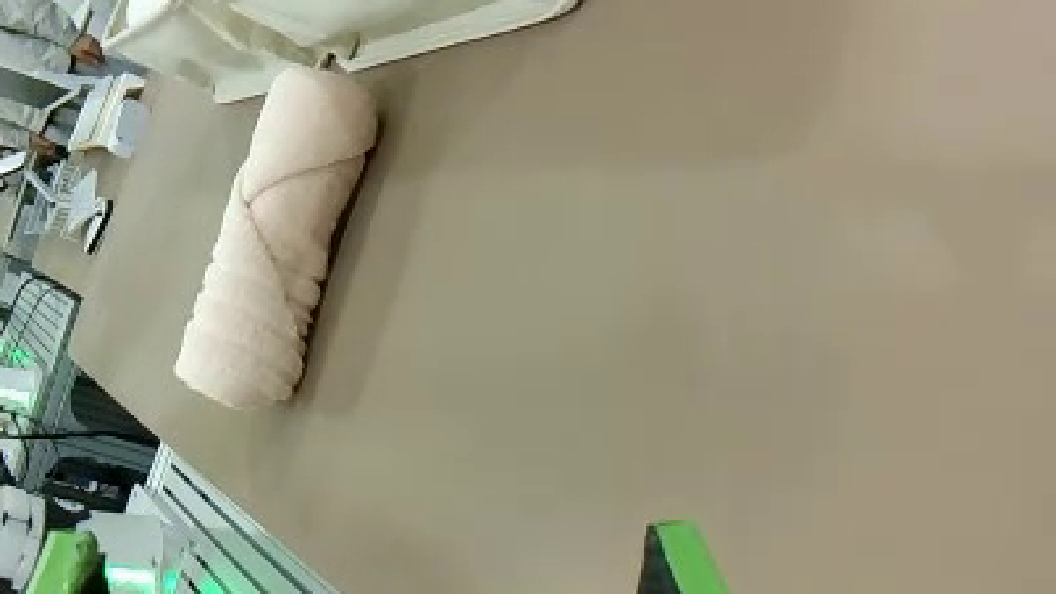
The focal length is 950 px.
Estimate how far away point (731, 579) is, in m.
0.29
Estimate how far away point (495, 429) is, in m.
0.42
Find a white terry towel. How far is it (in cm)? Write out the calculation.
Pixel: (248, 329)
Edges: (225, 404), (335, 75)
Size in pixels = sqrt((335 - 225)^2 + (404 - 75)^2) = 347 px
True size: about 21.3 cm
Depth = focal length * true size / size in pixels = 950 * 21.3 / 347 = 58.3 cm
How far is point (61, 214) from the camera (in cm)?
262.8
